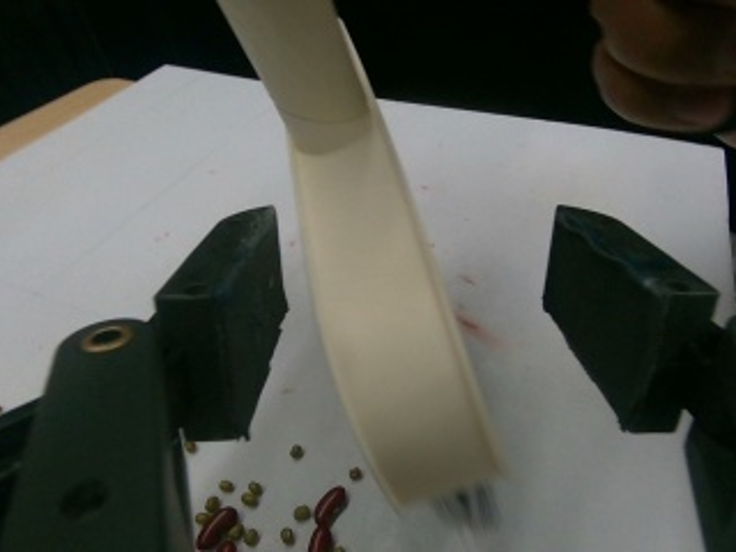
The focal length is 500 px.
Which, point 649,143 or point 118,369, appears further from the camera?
point 649,143

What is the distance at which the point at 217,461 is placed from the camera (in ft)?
0.66

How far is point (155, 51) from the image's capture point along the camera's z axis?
1353 mm

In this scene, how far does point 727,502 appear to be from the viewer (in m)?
0.07

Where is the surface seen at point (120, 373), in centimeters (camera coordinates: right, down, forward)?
(-3.4, 1.3, 7.0)

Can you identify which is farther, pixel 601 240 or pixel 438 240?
pixel 438 240

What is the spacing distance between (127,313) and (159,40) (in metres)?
1.29

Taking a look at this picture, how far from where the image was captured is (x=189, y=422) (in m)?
0.08

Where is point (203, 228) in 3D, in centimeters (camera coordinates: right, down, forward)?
(-10.2, -2.9, 31.6)

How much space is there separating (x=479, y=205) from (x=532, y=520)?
7.58 inches

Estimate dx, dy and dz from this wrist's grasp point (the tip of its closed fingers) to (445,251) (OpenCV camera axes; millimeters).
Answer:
(35, -9, 177)

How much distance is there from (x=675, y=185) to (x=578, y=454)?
0.713ft

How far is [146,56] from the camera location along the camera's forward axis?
1383 millimetres

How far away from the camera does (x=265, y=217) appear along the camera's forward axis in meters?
0.11

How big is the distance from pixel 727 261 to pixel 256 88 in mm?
399

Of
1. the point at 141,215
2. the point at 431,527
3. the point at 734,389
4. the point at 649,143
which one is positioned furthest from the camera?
the point at 649,143

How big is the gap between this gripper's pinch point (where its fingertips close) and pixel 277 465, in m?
0.13

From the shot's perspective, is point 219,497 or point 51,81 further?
point 51,81

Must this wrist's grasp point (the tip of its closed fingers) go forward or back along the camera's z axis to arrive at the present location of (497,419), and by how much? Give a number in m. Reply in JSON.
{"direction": "forward", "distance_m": 0.098}

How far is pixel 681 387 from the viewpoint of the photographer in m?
0.08

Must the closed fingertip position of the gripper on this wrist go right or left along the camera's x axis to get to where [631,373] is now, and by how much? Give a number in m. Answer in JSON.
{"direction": "right", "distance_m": 0.036}

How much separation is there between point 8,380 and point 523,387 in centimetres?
23.8

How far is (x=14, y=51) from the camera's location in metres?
1.56

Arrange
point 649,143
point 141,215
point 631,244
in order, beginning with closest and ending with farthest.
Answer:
point 631,244
point 141,215
point 649,143

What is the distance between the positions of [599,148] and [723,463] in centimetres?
33.4

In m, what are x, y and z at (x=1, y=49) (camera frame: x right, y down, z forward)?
(-1.090, -0.675, 1.524)

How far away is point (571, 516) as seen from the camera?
0.576 ft
